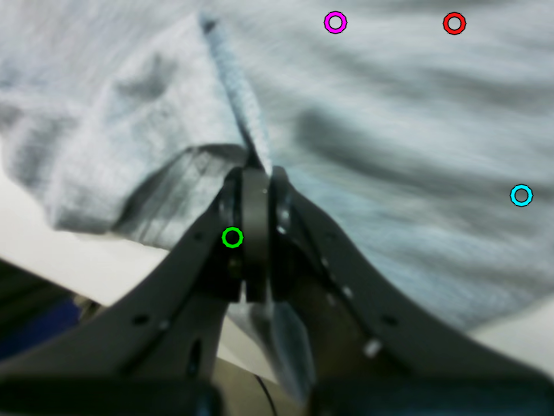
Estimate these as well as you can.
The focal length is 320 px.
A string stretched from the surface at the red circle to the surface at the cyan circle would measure 88 mm.
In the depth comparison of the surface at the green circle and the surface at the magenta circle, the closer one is the surface at the green circle.
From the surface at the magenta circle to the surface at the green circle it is 116 mm.
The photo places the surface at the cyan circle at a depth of 149 mm.
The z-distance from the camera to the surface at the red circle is 148 mm.
